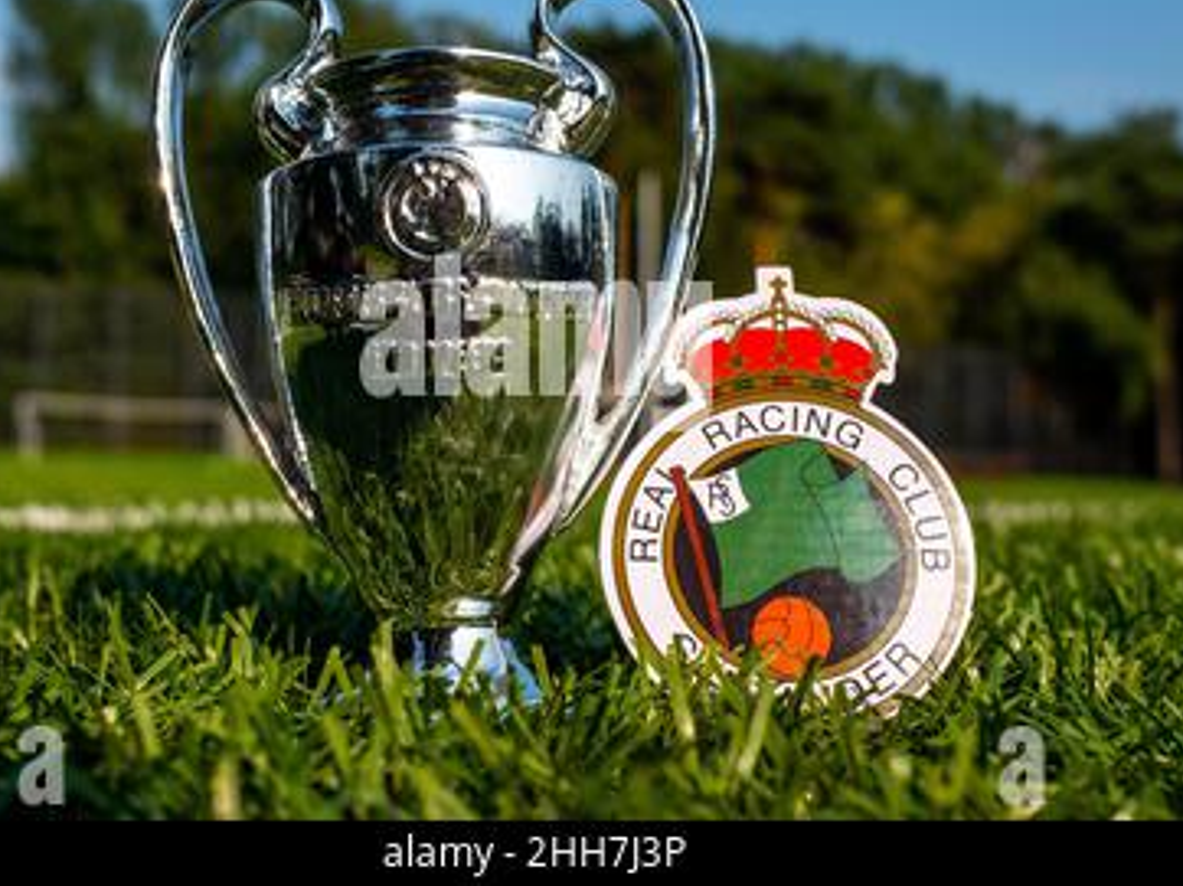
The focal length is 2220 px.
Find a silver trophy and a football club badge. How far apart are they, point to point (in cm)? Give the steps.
Silver trophy: pixel (436, 256), depth ≈ 44.1 cm
Football club badge: pixel (789, 508), depth ≈ 45.9 cm
Gap in the image plane ≈ 8.8 cm
Depth gap = 45.9 − 44.1 = 1.8 cm
Straight-line distance = √(gap in the image plane² + depth gap²) = √(8.8² + 1.8²) = 9.0 cm
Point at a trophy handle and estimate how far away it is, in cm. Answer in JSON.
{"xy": [586, 132], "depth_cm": 47.7}
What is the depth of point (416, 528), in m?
0.46
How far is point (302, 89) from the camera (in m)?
0.46
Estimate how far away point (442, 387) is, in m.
0.45
